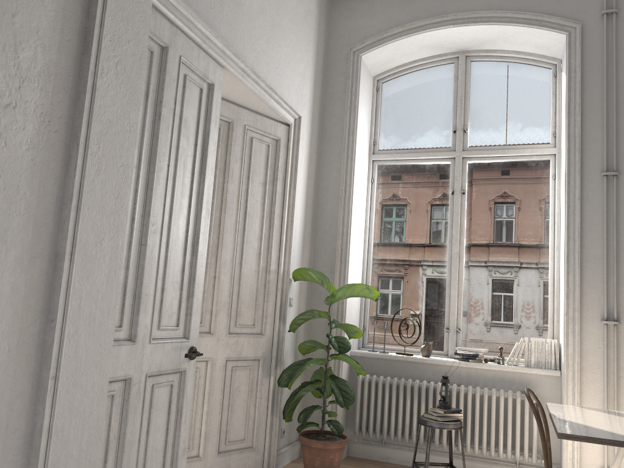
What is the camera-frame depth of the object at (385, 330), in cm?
501.8
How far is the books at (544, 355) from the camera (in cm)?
457.7
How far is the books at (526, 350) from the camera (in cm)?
464.4
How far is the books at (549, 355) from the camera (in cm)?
458.1
